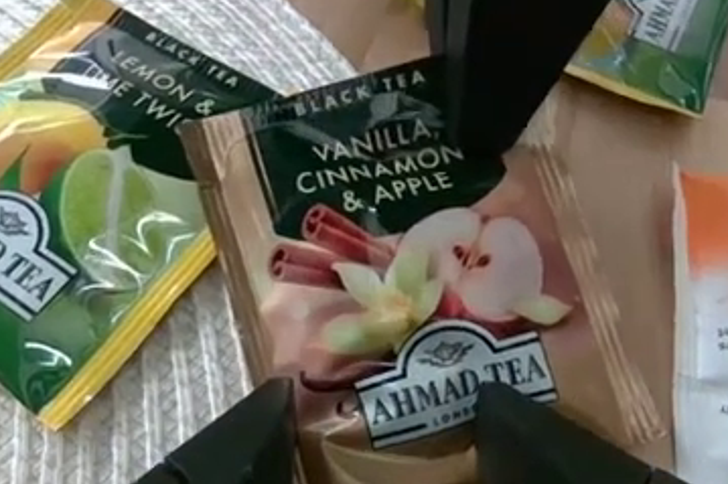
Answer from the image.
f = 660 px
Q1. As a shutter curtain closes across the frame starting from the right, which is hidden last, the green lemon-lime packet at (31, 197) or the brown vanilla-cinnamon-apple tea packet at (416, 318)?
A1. the green lemon-lime packet

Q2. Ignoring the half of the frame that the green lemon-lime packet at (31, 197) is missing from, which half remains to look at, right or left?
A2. left

